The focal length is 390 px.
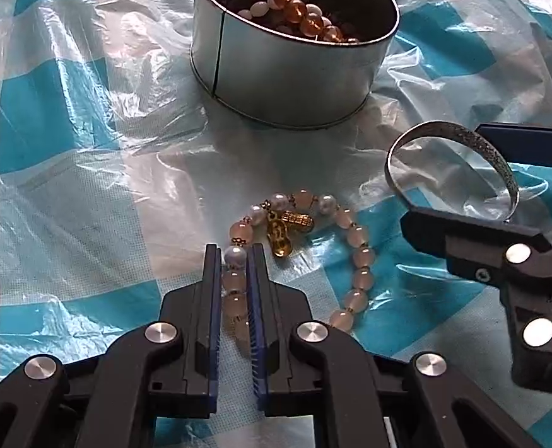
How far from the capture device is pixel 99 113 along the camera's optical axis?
0.483ft

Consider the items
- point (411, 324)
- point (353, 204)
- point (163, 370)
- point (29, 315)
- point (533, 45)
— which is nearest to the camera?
point (163, 370)

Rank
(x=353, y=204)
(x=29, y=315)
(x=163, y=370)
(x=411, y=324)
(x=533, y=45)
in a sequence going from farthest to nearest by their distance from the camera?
1. (x=533, y=45)
2. (x=353, y=204)
3. (x=411, y=324)
4. (x=29, y=315)
5. (x=163, y=370)

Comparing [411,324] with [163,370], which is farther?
[411,324]

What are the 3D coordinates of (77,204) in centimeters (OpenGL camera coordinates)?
(-7.1, 0.5, -12.8)

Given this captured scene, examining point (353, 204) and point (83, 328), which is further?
point (353, 204)

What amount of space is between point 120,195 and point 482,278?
12.5 centimetres

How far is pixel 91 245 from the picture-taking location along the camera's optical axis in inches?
4.89

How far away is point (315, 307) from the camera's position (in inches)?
5.19

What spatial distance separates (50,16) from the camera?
0.523 feet

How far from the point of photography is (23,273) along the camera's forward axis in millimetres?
113

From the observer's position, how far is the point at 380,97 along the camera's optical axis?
0.190 meters

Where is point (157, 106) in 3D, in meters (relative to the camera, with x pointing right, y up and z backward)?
(-0.051, 0.051, -0.158)

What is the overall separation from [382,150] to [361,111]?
0.025 meters

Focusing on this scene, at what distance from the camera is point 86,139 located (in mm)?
140

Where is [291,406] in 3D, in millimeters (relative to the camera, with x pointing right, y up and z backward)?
(4, -36, -71)

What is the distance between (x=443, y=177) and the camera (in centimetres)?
16.9

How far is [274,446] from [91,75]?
0.544 feet

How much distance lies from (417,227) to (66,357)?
0.396 feet

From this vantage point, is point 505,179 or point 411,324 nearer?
point 411,324

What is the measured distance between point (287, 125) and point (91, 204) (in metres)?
0.092

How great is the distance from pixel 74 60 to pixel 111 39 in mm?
23

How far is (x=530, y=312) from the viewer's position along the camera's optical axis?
8.1 centimetres
